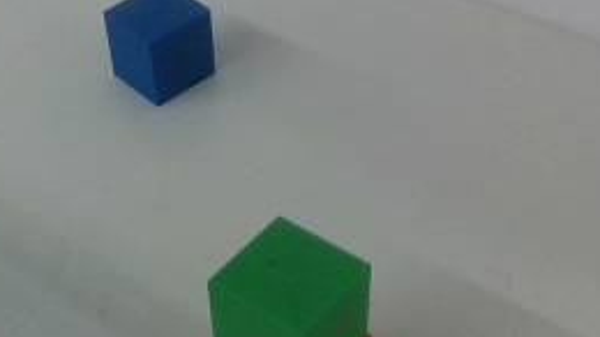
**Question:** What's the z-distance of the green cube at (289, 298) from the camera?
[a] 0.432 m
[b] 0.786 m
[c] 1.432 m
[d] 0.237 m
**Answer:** a

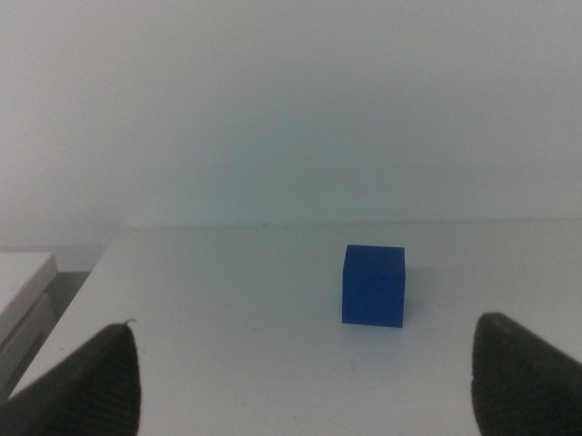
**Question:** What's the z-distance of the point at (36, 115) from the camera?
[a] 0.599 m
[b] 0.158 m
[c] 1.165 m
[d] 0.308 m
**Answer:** a

